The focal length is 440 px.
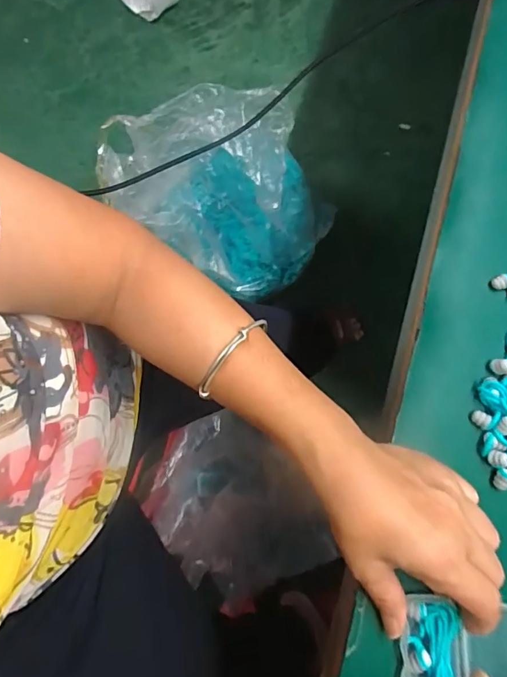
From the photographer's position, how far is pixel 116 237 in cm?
27.6

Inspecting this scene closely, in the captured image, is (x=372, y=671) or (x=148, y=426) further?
(x=148, y=426)

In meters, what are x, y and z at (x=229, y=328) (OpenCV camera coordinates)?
(-0.017, -0.012, 0.294)

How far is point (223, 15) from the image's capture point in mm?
1049

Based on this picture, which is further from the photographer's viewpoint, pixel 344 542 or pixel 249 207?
pixel 249 207

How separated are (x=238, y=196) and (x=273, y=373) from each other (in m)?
0.68

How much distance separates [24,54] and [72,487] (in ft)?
4.25

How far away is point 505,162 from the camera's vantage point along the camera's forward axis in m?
0.36

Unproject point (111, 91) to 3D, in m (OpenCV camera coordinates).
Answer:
(-0.396, -0.695, 1.092)

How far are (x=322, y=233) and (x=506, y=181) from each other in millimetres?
682

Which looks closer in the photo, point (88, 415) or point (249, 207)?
point (88, 415)

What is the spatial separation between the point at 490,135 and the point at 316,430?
0.944 feet

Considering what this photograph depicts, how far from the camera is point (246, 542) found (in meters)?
0.83

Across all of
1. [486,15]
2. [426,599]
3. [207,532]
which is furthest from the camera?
[207,532]

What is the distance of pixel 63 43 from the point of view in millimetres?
1063

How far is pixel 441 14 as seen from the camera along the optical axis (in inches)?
37.67

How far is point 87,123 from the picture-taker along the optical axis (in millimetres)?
1024

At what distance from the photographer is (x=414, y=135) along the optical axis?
109.3 cm

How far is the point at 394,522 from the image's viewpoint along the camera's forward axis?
280mm

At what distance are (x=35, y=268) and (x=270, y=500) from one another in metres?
0.67

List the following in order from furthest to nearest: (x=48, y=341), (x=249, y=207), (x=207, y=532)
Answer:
(x=249, y=207)
(x=207, y=532)
(x=48, y=341)

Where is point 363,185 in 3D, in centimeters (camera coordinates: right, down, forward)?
(28.2, -41.4, 111.0)

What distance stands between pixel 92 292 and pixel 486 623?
0.981 feet
